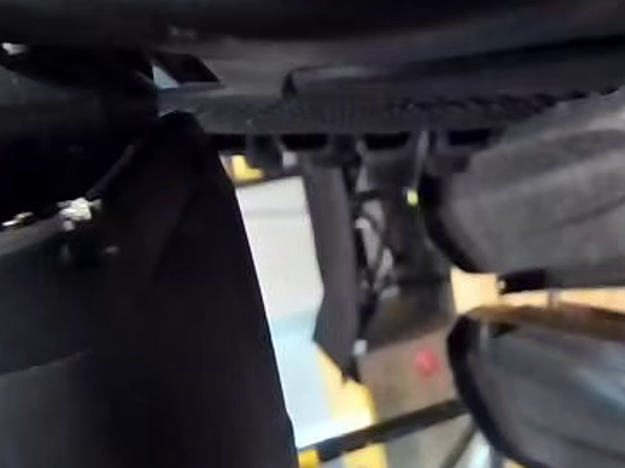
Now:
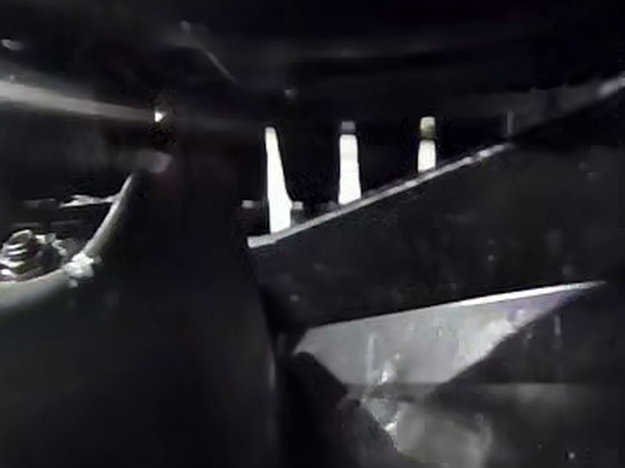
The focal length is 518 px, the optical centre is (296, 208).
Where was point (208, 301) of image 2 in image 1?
moved
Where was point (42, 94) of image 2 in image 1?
moved
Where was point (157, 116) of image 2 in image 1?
moved
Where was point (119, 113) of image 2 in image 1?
moved
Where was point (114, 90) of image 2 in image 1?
moved
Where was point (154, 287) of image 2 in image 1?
moved
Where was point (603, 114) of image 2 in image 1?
moved
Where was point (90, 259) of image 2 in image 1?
moved
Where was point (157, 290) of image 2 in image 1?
moved
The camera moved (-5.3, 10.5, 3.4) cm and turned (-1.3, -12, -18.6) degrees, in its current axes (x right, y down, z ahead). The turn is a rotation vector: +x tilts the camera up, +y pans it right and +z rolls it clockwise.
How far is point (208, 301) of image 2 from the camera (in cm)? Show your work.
Same point in image 1: it moved, so can't triangulate
Depth by eye ≈ 7.2 cm
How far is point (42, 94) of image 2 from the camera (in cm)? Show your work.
Same point in image 1: it moved, so can't triangulate
Depth by eye ≈ 6.7 cm
